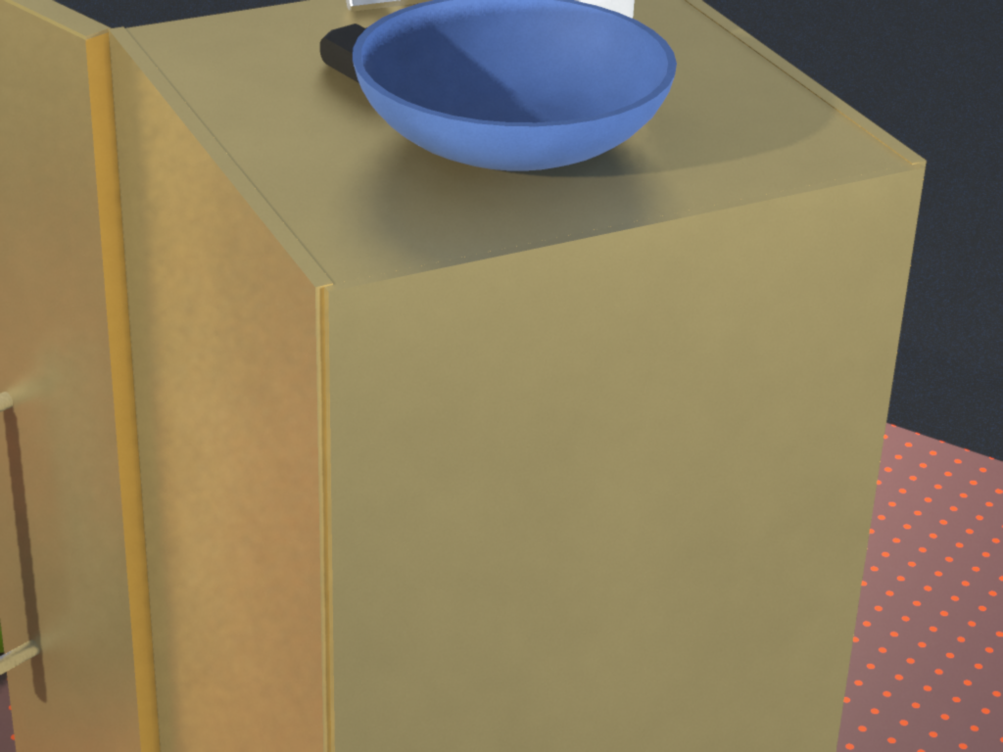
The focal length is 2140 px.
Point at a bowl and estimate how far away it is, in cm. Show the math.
Position in the image: (513, 79)
Endpoints: (360, 85), (670, 85)
Size in the image = 670 - 360 = 310 px
Physical size: about 10.6 cm
Distance = focal length * physical size / size in the image = 2140 * 10.6 / 310 = 73.2 cm
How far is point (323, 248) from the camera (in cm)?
69.7
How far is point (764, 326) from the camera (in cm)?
76.5
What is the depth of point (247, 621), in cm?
83.8
